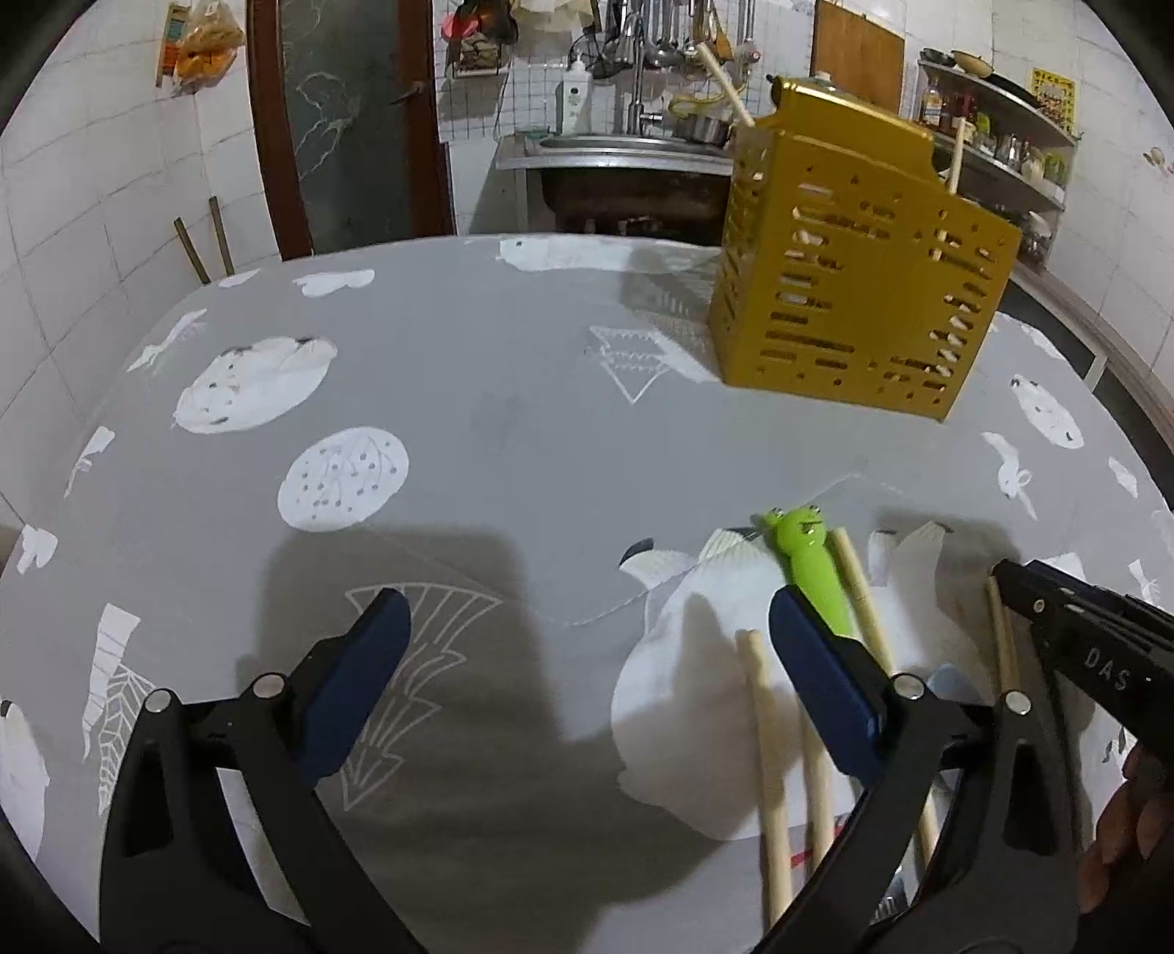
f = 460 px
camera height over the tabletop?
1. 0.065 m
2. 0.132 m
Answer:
2.
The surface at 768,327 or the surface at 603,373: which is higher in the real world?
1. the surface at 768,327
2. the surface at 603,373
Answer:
1.
